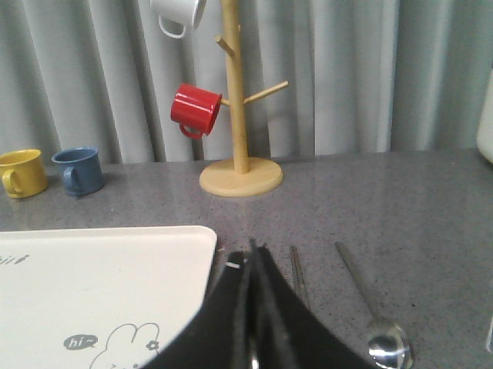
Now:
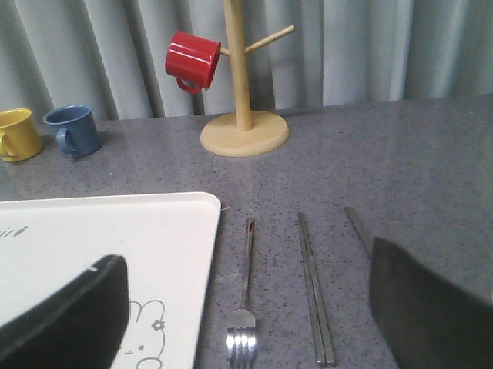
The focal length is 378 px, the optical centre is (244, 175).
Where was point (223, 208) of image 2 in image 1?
[219, 241]
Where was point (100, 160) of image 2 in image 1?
[102, 197]
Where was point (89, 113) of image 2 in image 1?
[95, 154]
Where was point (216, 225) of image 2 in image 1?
[211, 255]
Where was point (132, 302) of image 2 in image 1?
[128, 324]
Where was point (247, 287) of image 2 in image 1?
hidden
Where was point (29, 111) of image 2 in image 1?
[39, 152]
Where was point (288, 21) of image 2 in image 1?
[282, 77]
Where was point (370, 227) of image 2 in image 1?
[359, 260]
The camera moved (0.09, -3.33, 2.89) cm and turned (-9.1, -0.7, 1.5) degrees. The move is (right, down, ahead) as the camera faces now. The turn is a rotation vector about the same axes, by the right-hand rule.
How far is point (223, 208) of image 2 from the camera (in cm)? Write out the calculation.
Same point in image 1: (219, 241)
Lens distortion: small
With the camera's turn undone = (219, 241) rotated by (9.1, 0.7, -1.5) degrees = (225, 181)
Shift in y = 181 - 208 = -27 px
Pixels from centre = 181 - 175 = 6 px
Depth = (focal length * move down - pixels from centre * move ahead) / shift = (378 * (-3.33) - 6 * 2.89) / (-27) = (-1258.74 - 17.34) / (-27) = -1276.08 / (-27) = 47.3 cm
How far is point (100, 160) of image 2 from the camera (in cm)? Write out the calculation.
Same point in image 1: (102, 197)
Lens distortion: small
With the camera's turn undone = (102, 197) rotated by (9.1, 0.7, -1.5) degrees = (107, 141)
Shift in y = 141 - 160 = -19 px
Pixels from centre = 141 - 175 = -34 px
Depth = (focal length * move down - pixels from centre * move ahead) / shift = (378 * (-3.33) - (-34) * 2.89) / (-19) = (-1258.74 - (-98.26)) / (-19) = -1160.48 / (-19) = 61.1 cm
